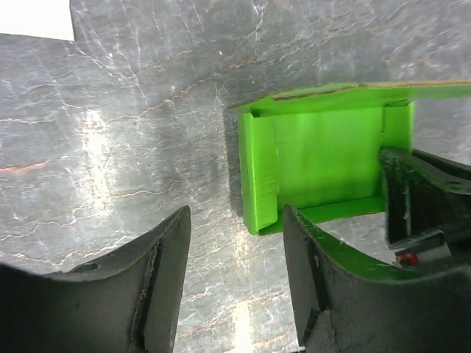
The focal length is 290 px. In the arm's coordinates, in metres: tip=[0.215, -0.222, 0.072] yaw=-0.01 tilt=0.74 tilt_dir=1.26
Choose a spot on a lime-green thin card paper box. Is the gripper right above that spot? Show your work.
Lime-green thin card paper box: pixel (311, 143)
Going straight down, the gripper lands at: (213, 189)
Gap right in the image ~ 0.075 m
Gap up in the image ~ 0.033 m
Image right, in the arm's axes = (cos(yaw), sin(yaw)) = (cos(-0.01), sin(-0.01)) = (1.000, -0.010)
Image up, in the arm's axes = (-sin(yaw), cos(yaw)) = (0.010, 1.000)
Move = gap right * image right + gap up * image up = 0.075 * (1.000, -0.010) + 0.033 * (0.010, 1.000) = (0.075, 0.032) m
Target = tip + move = (0.215, -0.222) + (0.075, 0.032) = (0.290, -0.190) m
Distance to move = sqrt(0.075**2 + 0.032**2) = 0.082 m
Lined up (within 0.02 m)? 0.082 >= 0.02, so no
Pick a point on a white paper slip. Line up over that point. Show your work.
White paper slip: pixel (46, 18)
Going straight down, the gripper lands at: (213, 189)
Gap right in the image ~ -0.094 m
Gap up in the image ~ 0.106 m
Image right, in the arm's axes = (cos(yaw), sin(yaw)) = (cos(-0.01), sin(-0.01)) = (1.000, -0.010)
Image up, in the arm's axes = (-sin(yaw), cos(yaw)) = (0.010, 1.000)
Move = gap right * image right + gap up * image up = -0.094 * (1.000, -0.010) + 0.106 * (0.010, 1.000) = (-0.093, 0.107) m
Target = tip + move = (0.215, -0.222) + (-0.093, 0.107) = (0.122, -0.115) m
Distance to move = sqrt((-0.093)**2 + 0.107**2) = 0.142 m
Already lined up (within 0.02 m)? 0.142 >= 0.02, so no
